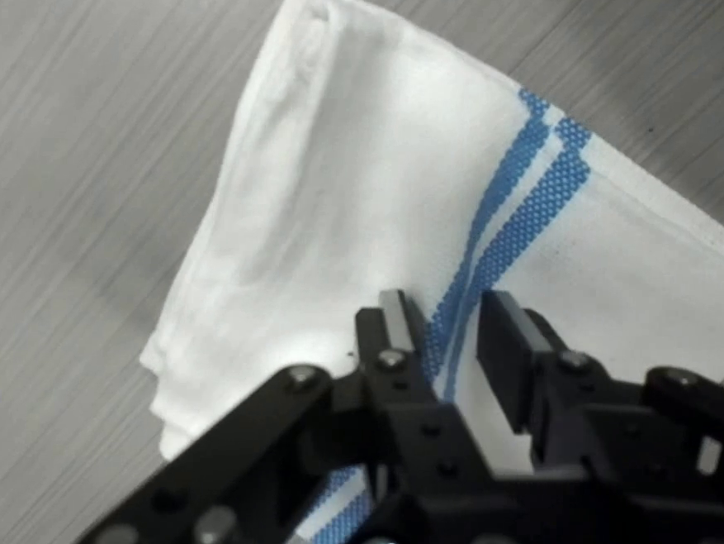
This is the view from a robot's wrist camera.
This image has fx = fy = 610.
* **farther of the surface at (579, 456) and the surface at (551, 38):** the surface at (551, 38)
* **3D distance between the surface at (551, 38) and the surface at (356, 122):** 2.3 in
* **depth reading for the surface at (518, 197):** 6.6 in
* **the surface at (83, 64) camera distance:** 6.9 in
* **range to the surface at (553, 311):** 7.1 in
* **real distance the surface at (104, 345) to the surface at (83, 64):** 3.7 in
